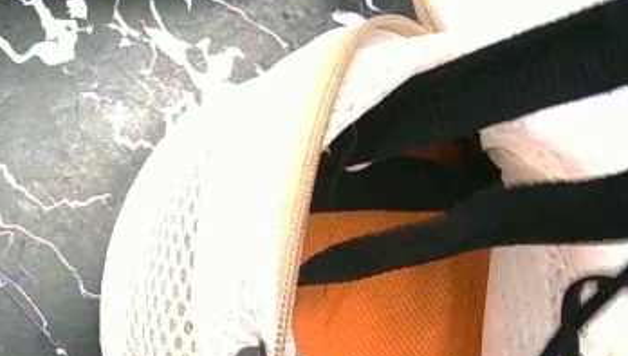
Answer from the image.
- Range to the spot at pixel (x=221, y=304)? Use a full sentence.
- From the viewpoint of this photo, the spot at pixel (x=221, y=304) is 14.9 centimetres away.
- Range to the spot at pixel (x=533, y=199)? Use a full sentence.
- From the viewpoint of this photo, the spot at pixel (x=533, y=199) is 18.5 centimetres away.
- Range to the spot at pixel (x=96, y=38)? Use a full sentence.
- From the viewpoint of this photo, the spot at pixel (x=96, y=38) is 25.7 centimetres away.
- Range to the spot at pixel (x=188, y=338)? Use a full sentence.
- From the viewpoint of this photo, the spot at pixel (x=188, y=338) is 15.7 centimetres away.
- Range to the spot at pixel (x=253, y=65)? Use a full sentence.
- From the viewpoint of this photo, the spot at pixel (x=253, y=65) is 27.0 centimetres away.
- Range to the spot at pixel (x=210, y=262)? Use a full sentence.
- From the viewpoint of this photo, the spot at pixel (x=210, y=262) is 15.5 centimetres away.
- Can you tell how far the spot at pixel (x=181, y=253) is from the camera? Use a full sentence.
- The range from the camera to the spot at pixel (x=181, y=253) is 16.4 centimetres.
